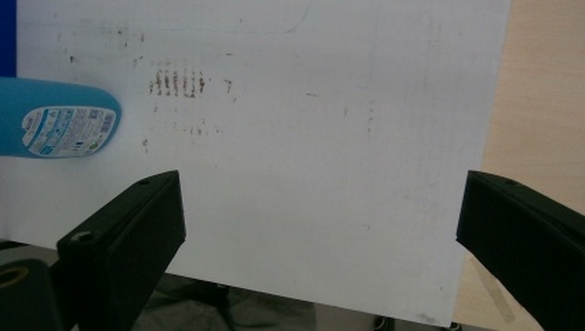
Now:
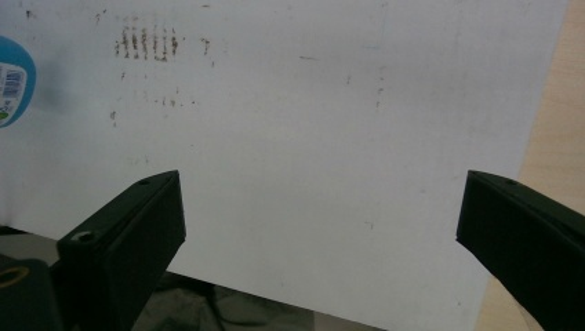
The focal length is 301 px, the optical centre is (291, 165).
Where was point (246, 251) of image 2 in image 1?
[263, 255]
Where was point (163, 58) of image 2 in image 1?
[191, 95]
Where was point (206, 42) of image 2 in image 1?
[229, 82]
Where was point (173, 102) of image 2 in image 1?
[199, 131]
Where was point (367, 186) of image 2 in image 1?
[363, 195]
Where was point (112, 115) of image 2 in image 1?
[144, 142]
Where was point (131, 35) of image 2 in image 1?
[164, 76]
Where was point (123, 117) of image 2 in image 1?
[154, 144]
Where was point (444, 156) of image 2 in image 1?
[422, 169]
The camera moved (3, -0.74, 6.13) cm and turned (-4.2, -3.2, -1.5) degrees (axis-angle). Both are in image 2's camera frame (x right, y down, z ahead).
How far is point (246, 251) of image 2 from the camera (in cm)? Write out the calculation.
Same point in image 1: (263, 255)
Lens distortion: small
Without the rotation = (263, 255) rotated by (4.2, 3.2, 1.5) degrees = (278, 231)
Disparity in x = 278 - 246 = 32 px
Pixels from centre = 278 - 291 = -13 px
Depth = (focal length * move right - pixels from centre * move ahead) / disparity = (301 * 3 - (-13) * 6.13) / 32 = (903 - (-79.69)) / 32 = 982.69 / 32 = 30.7 cm
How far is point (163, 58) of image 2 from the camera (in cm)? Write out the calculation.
Same point in image 1: (191, 95)
Lens distortion: small
Without the rotation = (191, 95) rotated by (4.2, 3.2, 1.5) degrees = (210, 70)
Disparity in x = 210 - 163 = 47 px
Pixels from centre = 210 - 291 = -81 px
Depth = (focal length * move right - pixels from centre * move ahead) / disparity = (301 * 3 - (-81) * 6.13) / 47 = (903 - (-496.53)) / 47 = 1399.53 / 47 = 29.8 cm
